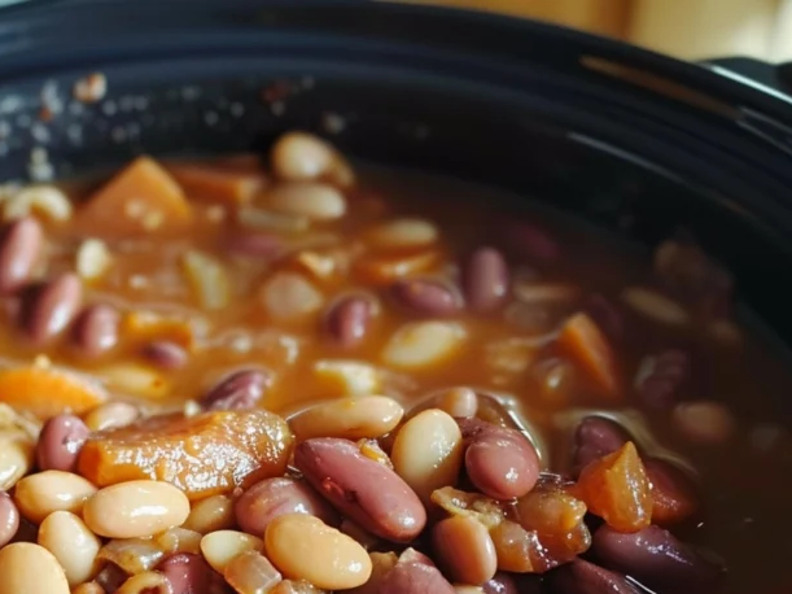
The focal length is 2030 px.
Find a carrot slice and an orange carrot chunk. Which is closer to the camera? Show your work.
Carrot slice: at (35, 392), depth ≈ 27.7 cm
Orange carrot chunk: at (136, 204), depth ≈ 31.5 cm
Comparison: 27.7 < 31.5
Closer to the camera: carrot slice
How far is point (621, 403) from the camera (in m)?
0.279
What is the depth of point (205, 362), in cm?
28.7
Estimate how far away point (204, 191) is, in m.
0.317
